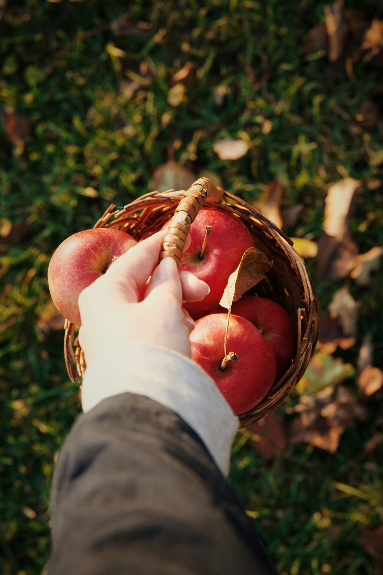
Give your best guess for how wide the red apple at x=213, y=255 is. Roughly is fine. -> 8 centimeters.
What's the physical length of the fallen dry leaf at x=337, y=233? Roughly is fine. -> 11 centimeters.
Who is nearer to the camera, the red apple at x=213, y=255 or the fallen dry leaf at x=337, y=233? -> The red apple.
